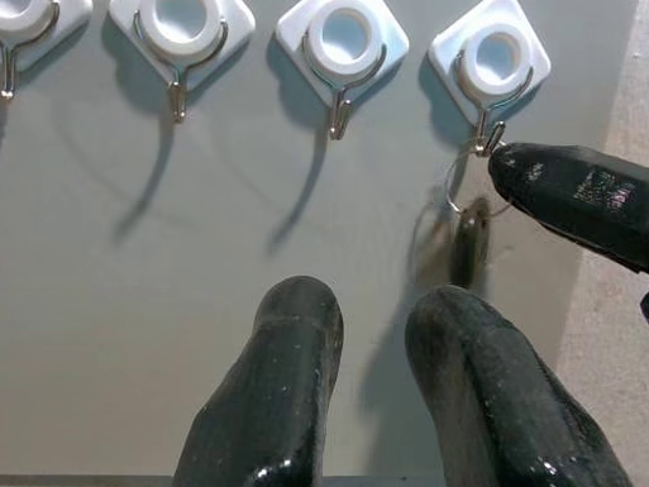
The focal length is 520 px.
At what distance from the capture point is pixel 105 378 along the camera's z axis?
0.22 m

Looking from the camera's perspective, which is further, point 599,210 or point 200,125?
point 200,125

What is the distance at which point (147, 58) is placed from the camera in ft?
0.64

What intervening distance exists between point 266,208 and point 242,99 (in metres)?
0.04

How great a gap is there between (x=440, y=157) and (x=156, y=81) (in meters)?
0.12

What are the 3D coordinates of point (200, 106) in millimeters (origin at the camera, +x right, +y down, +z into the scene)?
(-48, -53, 202)

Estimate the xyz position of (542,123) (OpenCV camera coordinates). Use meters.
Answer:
(0.093, -0.051, 0.219)

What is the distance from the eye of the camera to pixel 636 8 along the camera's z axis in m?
0.21

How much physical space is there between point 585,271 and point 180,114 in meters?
0.19

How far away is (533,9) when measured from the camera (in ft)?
0.68

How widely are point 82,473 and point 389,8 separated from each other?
0.24 m

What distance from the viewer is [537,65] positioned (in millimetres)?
209

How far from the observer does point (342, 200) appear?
8.49 inches

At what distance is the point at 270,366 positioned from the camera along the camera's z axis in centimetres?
6.8

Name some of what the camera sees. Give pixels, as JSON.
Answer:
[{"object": "key ring", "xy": [466, 185]}]

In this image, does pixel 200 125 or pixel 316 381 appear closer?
pixel 316 381

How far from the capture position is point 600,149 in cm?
22.5

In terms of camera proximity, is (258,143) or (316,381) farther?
(258,143)
